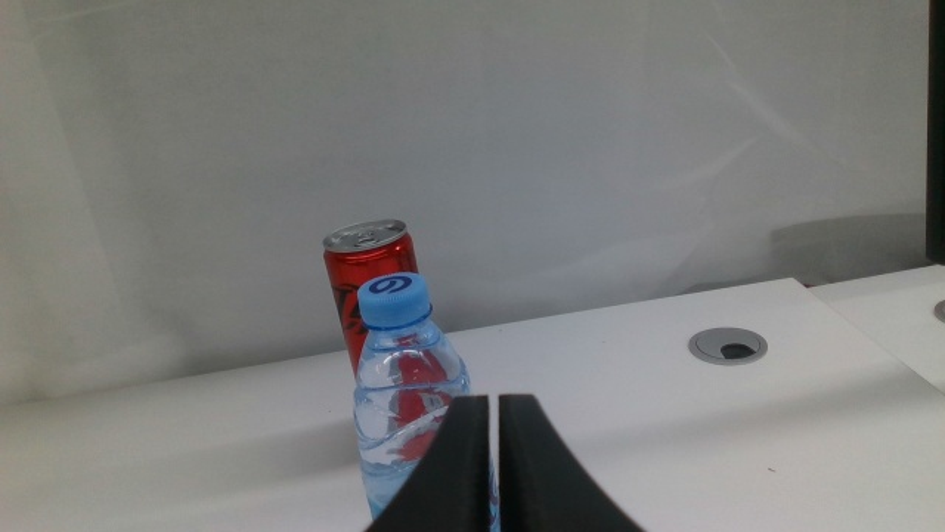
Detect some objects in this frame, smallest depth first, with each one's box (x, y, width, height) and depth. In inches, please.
- clear plastic water bottle: [354, 273, 116, 246]; 11.4 in
- red soda can: [323, 220, 95, 152]; 16.0 in

